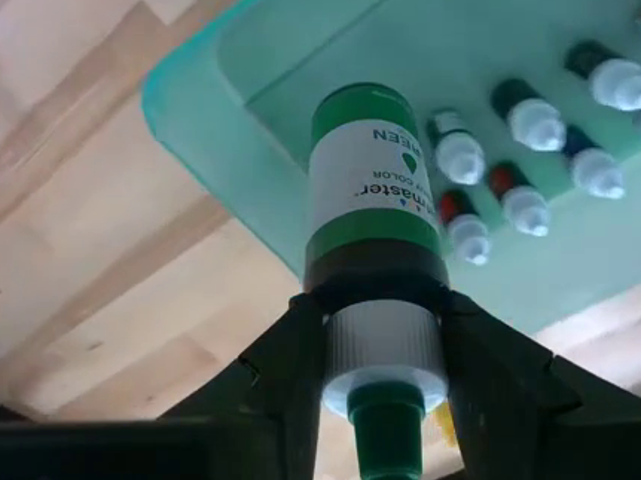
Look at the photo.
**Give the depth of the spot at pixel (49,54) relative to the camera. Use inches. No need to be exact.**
8

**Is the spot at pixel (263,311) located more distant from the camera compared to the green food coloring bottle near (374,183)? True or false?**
true

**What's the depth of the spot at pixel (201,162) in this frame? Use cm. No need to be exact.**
24

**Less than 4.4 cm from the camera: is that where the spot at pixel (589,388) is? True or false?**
false

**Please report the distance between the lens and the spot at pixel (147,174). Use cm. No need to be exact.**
24

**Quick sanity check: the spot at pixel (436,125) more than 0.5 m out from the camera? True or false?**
false

